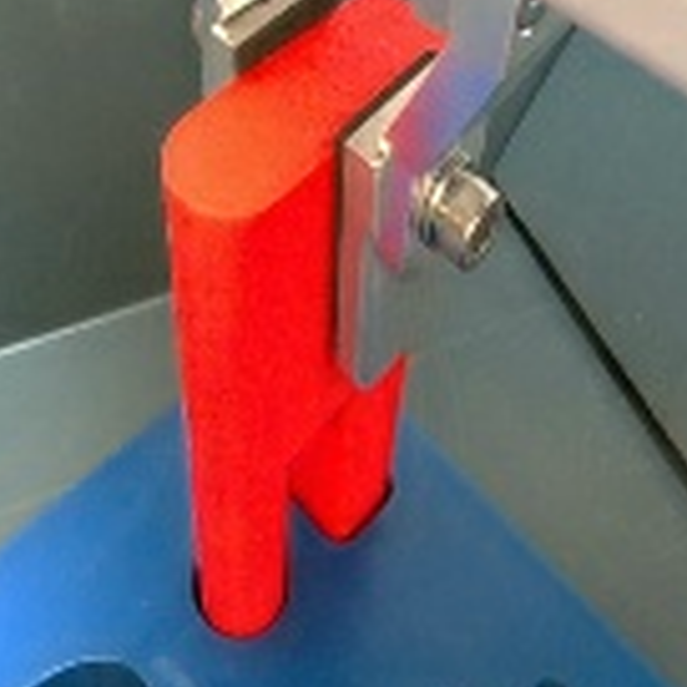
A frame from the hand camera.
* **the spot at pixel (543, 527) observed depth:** 26 cm
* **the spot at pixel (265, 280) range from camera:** 12 cm
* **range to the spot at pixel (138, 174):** 27 cm
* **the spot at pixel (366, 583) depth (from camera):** 18 cm
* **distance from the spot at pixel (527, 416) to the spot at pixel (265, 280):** 18 cm
